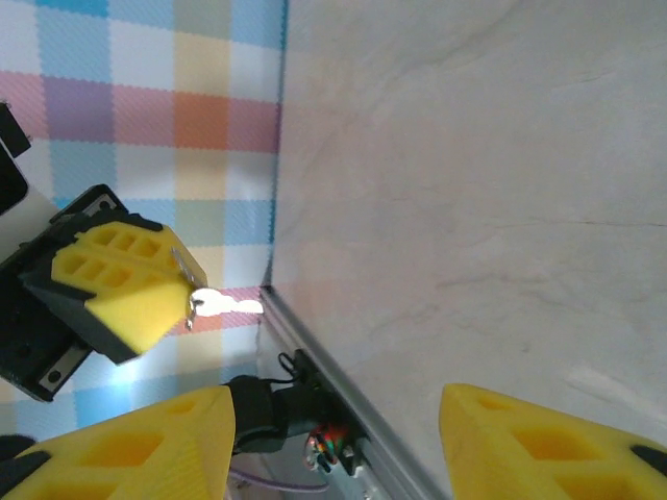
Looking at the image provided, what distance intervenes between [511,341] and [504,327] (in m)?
0.010

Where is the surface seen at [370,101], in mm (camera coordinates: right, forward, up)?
(44, 431, 158)

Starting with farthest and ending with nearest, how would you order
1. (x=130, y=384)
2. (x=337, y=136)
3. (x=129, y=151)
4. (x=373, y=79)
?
(x=130, y=384)
(x=129, y=151)
(x=337, y=136)
(x=373, y=79)

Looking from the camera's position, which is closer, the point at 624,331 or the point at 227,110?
the point at 624,331

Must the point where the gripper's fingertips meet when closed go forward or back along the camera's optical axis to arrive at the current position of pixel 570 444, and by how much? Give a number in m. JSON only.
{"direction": "back", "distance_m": 0.025}

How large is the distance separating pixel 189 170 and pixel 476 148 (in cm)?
52.8

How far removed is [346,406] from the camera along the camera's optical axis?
49.7 centimetres

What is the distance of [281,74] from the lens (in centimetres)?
71.5

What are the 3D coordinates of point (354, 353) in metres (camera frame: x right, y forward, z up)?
(0.031, 0.487, -0.122)

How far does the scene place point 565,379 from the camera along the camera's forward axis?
25.0 cm

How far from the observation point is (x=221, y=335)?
0.822 m

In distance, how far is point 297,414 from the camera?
1.670 feet

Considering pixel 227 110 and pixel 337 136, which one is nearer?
pixel 337 136

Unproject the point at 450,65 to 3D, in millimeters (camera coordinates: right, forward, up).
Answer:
(97, 324, 149)

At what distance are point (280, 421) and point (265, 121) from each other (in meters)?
0.498

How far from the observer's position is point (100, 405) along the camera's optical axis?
2.450 feet

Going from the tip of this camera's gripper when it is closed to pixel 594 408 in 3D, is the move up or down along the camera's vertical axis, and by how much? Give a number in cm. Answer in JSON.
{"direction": "down", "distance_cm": 5.6}

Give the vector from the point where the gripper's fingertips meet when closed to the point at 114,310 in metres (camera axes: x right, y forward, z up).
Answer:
(-0.087, 0.069, 0.011)

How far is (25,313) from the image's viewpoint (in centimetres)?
18.4

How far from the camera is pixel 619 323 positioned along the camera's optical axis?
220mm

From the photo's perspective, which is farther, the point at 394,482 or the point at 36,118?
the point at 36,118

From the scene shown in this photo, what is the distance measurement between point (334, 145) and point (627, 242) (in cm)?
35.5

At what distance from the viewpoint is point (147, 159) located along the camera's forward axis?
0.663 meters

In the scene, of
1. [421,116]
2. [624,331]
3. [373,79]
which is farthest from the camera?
[373,79]

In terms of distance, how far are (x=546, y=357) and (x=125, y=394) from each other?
0.753 m

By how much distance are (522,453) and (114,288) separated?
0.513 ft

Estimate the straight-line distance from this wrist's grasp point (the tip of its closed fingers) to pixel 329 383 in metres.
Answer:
0.460
